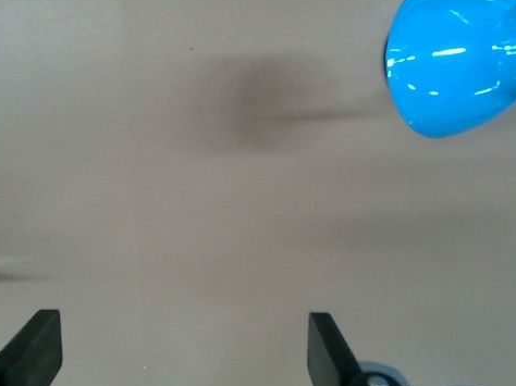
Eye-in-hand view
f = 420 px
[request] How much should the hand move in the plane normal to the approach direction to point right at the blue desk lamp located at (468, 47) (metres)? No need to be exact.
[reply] 0.17 m to the right, then 0.12 m up.
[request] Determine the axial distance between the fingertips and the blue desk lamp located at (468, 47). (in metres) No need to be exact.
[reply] 0.12 m.
